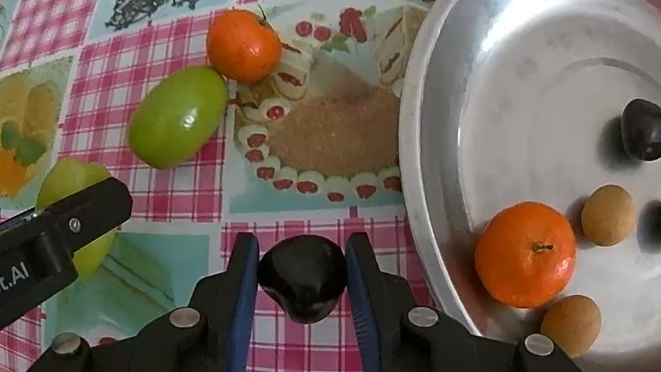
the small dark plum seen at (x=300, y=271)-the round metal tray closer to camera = The small dark plum
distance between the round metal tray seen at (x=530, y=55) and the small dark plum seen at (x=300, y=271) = 150 mm
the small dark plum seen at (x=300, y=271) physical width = 25 mm
